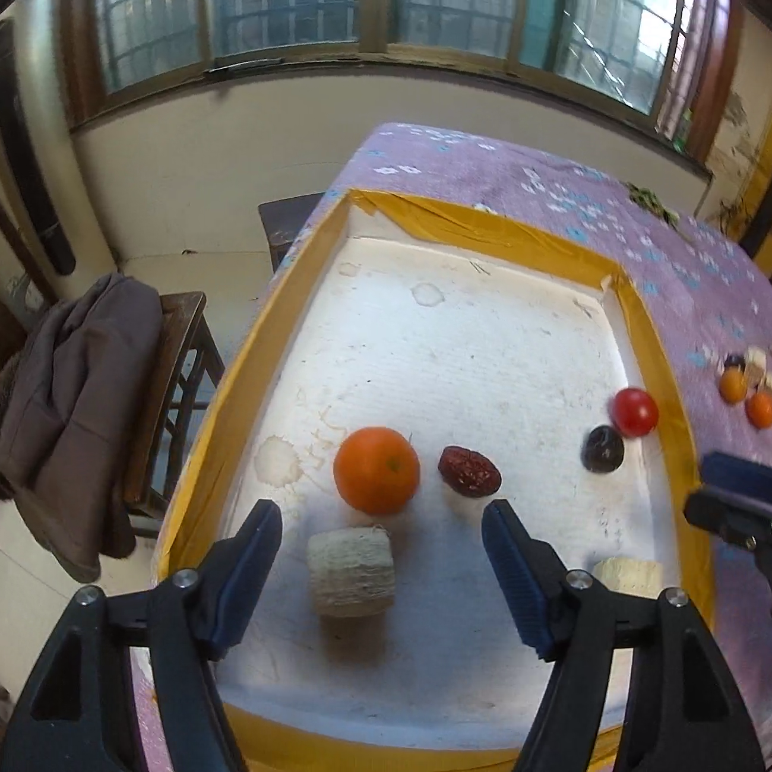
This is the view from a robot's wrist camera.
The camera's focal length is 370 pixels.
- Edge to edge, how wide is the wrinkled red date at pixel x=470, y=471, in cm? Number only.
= 2.0
